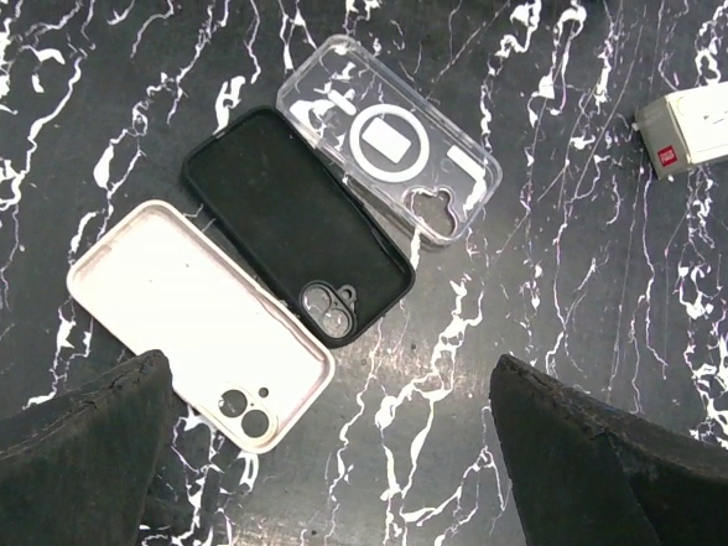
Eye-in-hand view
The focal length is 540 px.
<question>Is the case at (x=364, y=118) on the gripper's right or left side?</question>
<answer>right</answer>
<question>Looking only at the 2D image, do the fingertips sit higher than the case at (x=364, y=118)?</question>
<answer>no</answer>
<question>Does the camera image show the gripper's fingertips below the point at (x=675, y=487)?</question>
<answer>no</answer>
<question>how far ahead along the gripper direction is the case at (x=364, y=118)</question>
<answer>roughly 0.242 metres</answer>
